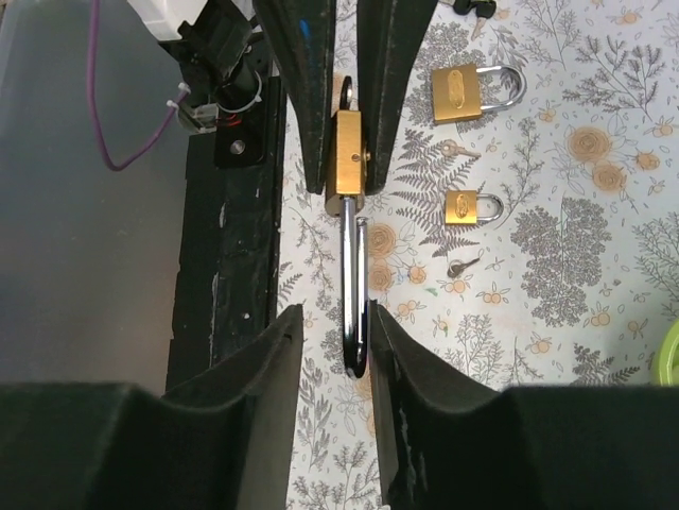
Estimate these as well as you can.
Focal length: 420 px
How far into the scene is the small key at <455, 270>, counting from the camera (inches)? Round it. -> The estimated depth of the small key at <455, 270> from the camera is 17 inches.
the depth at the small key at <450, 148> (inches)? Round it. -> The picture puts the small key at <450, 148> at a depth of 18 inches.
